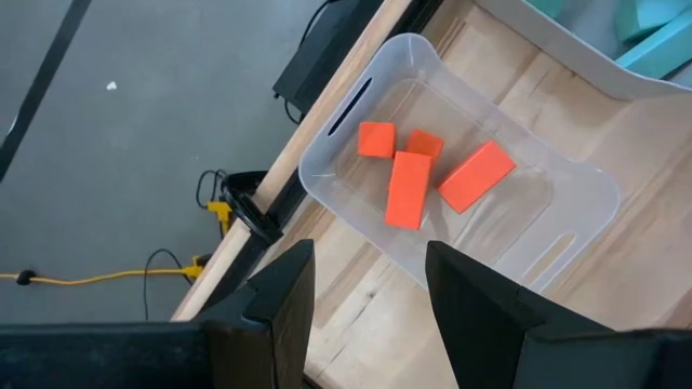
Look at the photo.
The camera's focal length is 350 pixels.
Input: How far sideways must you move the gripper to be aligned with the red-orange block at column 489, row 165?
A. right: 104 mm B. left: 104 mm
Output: A.
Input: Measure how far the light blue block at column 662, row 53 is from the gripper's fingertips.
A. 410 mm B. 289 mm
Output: B.
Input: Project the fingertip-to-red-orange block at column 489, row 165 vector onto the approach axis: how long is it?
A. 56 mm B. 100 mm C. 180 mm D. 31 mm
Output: C.
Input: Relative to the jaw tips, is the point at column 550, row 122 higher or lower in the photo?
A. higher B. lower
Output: A.
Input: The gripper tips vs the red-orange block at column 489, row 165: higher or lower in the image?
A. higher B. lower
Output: B.
